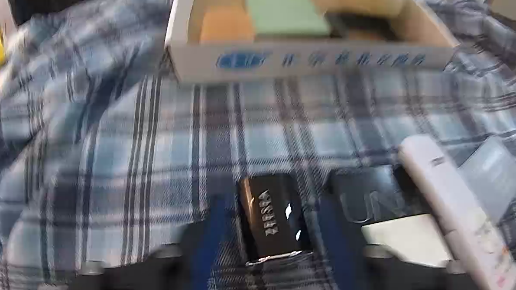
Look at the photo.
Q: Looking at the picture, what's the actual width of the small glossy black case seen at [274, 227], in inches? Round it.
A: Somewhere near 1 in.
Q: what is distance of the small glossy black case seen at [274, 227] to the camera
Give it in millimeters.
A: I'd estimate 101 mm.
